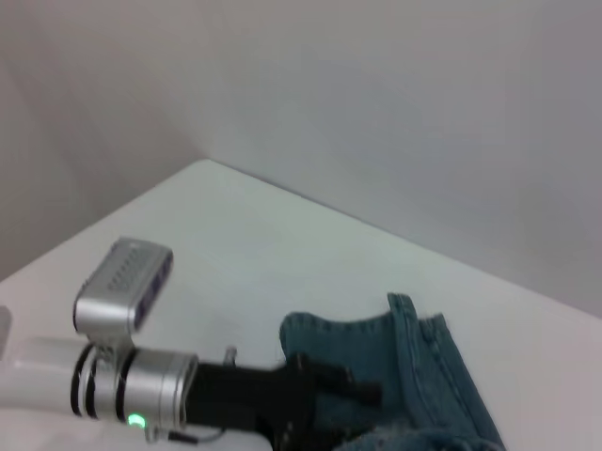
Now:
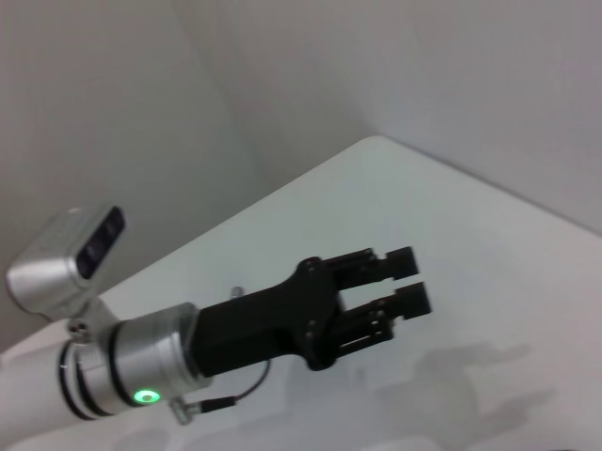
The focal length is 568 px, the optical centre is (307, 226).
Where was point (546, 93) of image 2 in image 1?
[318, 128]
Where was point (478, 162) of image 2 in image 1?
[284, 176]
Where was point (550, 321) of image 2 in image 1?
[333, 273]
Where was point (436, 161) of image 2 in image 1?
[255, 178]
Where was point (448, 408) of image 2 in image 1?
[273, 333]
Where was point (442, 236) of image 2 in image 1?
[263, 229]
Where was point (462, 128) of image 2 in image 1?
[271, 152]
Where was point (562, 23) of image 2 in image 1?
[321, 86]
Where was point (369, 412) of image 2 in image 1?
[221, 347]
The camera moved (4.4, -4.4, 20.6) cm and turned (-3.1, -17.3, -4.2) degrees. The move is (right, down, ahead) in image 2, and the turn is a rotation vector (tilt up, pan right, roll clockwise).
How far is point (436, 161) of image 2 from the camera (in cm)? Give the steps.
Same point in image 1: (255, 178)
Lens distortion: small
Without the rotation = (255, 178) rotated by (3.1, 17.3, 4.2) degrees = (434, 148)
Parallax in y = 148 − 161 = -13 px
Pixels from centre = 148 − 226 = -78 px
Depth = (focal length × move down − pixels from centre × move ahead) / parallax = (568 × (-4.4) − (-78) × 20.6) / (-13) = (-2499.2 − (-1606.8)) / (-13) = -892.4 / (-13) = 68.6 cm
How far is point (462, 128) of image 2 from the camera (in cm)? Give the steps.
Same point in image 1: (271, 152)
Lens distortion: small
Without the rotation = (271, 152) rotated by (3.1, 17.3, 4.2) degrees = (453, 122)
Parallax in x = 453 − 462 = -9 px, too small to triangulate
Depth ≈ 58.9 cm
